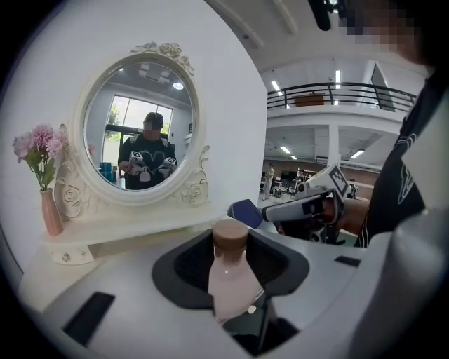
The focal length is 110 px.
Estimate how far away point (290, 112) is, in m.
2.358
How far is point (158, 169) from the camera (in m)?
0.400
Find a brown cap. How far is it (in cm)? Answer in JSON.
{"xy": [229, 235], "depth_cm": 8.4}
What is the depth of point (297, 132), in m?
3.024
